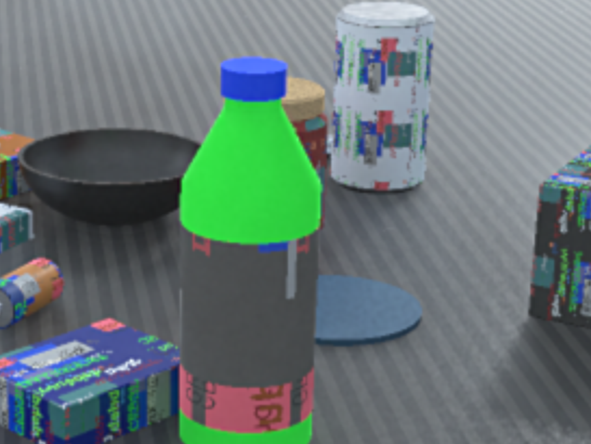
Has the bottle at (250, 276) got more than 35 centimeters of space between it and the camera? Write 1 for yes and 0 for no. 1
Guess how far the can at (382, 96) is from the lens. about 119.2 centimeters
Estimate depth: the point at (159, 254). about 109.0 centimeters
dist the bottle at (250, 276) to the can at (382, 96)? about 42.2 centimeters
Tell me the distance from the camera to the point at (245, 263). about 79.0 centimeters
